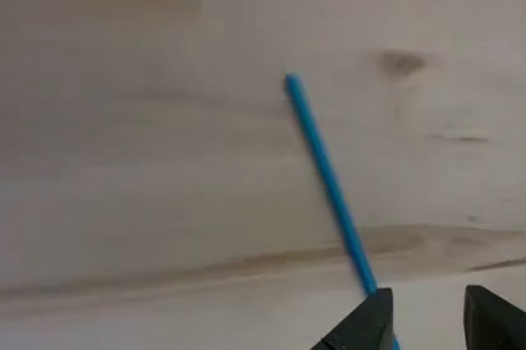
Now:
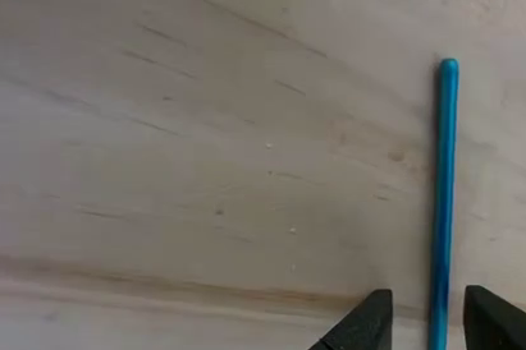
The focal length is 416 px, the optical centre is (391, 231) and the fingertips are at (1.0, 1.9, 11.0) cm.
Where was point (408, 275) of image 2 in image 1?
[323, 222]
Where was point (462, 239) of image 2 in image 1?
[348, 185]
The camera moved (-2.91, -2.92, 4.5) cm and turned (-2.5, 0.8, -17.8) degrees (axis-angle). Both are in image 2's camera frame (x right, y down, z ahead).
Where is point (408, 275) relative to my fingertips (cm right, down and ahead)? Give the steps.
Match in image 1: (323, 222)
Lens distortion: small
With the camera's turn undone = (323, 222) rotated by (2.5, -0.8, 17.8) degrees = (326, 183)
Disparity in y = 183 - 275 = -92 px
Pixels from centre = 183 - 231 = -48 px
Depth = (focal length * move down - pixels from centre * move ahead) / disparity = (416 * (-2.92) - (-48) * 4.5) / (-92) = (-1214.72 - (-216)) / (-92) = -998.72 / (-92) = 10.9 cm
Right of the camera = (x - centre x) * depth / focal length = (408 - 391) * 10.9 / 416 = 0.4 cm
Down from the camera = (y - centre y) * depth / focal length = (275 - 231) * 10.9 / 416 = 1.2 cm
From the fingertips = (right, down, depth) - fingertips = (0.4, 1.2, 10.9) - (1.0, 1.9, 11.0) = (-0.6, -0.7, -0.1) cm
Between the fingers? yes
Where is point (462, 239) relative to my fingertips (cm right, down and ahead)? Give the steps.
Match in image 1: (348, 185)
Lens distortion: small
With the camera's turn undone = (348, 185) rotated by (2.5, -0.8, 17.8) degrees = (361, 155)
Disparity in x = 361 - 462 = -101 px
Pixels from centre = 361 - 391 = -30 px
Depth = (focal length * move right - pixels from centre * move ahead) / disparity = (416 * (-2.91) - (-30) * 4.5) / (-101) = (-1210.56 - (-135)) / (-101) = -1075.56 / (-101) = 10.6 cm
Right of the camera = (x - centre x) * depth / focal length = (462 - 391) * 10.6 / 416 = 1.8 cm
Down from the camera = (y - centre y) * depth / focal length = (239 - 231) * 10.6 / 416 = 0.2 cm
From the fingertips = (right, down, depth) - fingertips = (1.8, 0.2, 10.6) - (1.0, 1.9, 11.0) = (0.8, -1.7, -0.4) cm
Between the fingers? maybe
